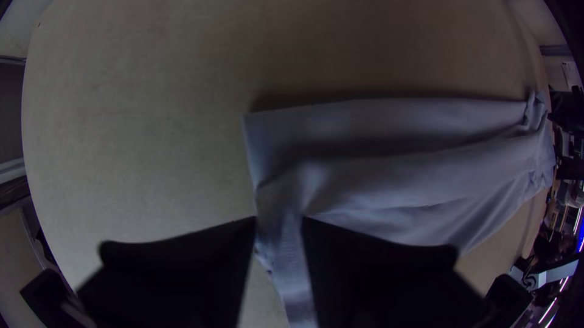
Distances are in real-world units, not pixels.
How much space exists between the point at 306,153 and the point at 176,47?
11.3 centimetres

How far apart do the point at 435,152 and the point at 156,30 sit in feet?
0.728

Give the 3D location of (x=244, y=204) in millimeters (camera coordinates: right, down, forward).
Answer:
(-23, 25, 137)

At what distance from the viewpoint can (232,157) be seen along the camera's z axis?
130 millimetres

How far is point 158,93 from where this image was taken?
0.118 m

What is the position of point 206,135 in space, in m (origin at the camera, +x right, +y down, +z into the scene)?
(-0.045, -0.019, 0.127)

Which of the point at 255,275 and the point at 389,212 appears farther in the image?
the point at 255,275

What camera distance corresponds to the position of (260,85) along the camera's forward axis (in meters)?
0.123

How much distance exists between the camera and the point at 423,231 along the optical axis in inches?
5.24

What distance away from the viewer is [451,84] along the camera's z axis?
132 mm

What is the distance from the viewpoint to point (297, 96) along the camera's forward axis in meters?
0.126

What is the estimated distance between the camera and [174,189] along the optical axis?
13.2 centimetres

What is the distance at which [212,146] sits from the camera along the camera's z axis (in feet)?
0.420

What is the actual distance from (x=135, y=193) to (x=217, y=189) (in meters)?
0.067

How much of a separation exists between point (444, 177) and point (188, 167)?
0.611ft

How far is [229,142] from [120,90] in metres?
0.096

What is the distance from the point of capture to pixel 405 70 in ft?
0.419

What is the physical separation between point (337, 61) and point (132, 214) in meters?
0.189

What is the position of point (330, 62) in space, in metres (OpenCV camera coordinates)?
(0.034, -0.069, 0.124)

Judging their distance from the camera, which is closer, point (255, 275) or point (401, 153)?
point (401, 153)

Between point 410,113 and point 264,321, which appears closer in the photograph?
point 410,113
